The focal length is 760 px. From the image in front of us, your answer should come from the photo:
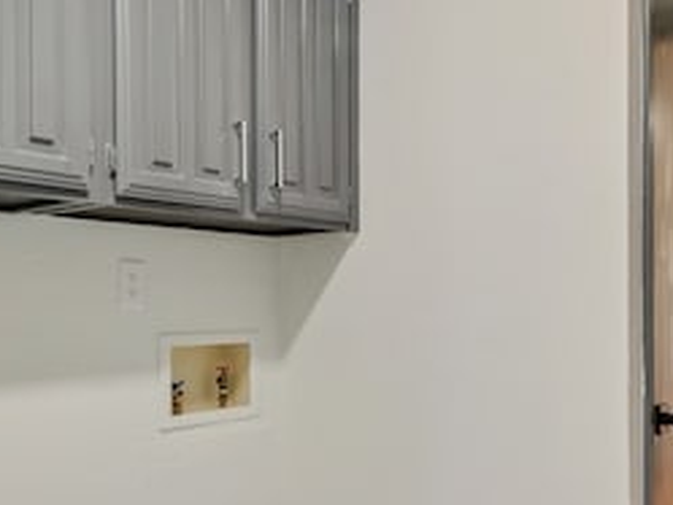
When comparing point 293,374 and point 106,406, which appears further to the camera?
point 293,374

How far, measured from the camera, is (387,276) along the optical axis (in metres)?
2.15

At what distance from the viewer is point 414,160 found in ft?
6.93

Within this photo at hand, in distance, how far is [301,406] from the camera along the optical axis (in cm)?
237

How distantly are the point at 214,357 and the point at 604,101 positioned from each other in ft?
4.25

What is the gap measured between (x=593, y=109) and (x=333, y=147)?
727 mm

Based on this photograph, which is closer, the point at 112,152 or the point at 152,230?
the point at 112,152

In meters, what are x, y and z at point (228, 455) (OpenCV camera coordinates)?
(-0.32, 0.61, 2.25)

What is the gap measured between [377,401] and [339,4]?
3.74 ft

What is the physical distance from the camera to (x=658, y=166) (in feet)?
6.07

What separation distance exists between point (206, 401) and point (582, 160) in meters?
1.25

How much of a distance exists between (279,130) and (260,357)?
74cm

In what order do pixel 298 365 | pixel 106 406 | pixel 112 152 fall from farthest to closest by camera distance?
pixel 298 365 → pixel 106 406 → pixel 112 152

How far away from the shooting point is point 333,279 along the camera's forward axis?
2301mm

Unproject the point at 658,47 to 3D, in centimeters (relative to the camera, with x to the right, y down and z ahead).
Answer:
(78, -49, 185)

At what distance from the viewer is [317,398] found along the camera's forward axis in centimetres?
232

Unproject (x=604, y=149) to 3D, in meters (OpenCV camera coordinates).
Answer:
(0.61, -0.23, 1.74)

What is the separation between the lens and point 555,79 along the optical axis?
1.84 m

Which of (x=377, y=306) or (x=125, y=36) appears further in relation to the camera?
(x=377, y=306)

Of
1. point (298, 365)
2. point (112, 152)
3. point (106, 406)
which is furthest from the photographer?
point (298, 365)

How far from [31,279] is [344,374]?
90 cm

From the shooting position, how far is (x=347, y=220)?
2.20 meters

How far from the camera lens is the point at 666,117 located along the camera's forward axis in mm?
1907
